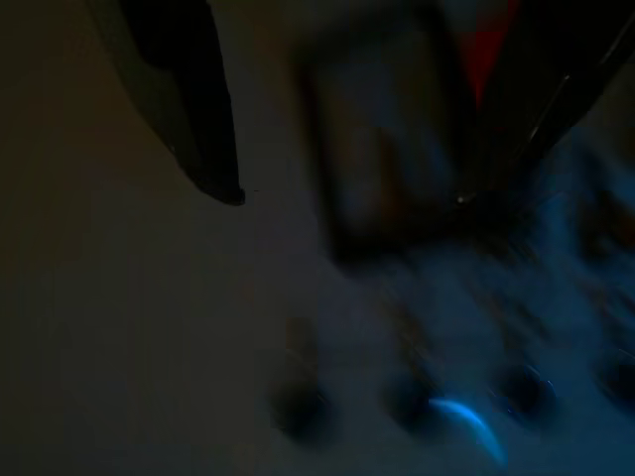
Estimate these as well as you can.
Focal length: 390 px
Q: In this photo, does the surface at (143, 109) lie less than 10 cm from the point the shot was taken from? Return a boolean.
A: true
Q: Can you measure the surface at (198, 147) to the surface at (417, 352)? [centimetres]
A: 12.4
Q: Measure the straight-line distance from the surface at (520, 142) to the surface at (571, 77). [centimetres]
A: 1.6
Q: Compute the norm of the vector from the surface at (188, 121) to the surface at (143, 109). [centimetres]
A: 0.8
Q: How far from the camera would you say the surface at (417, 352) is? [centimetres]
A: 16.3
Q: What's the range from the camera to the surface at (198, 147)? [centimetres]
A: 8.0
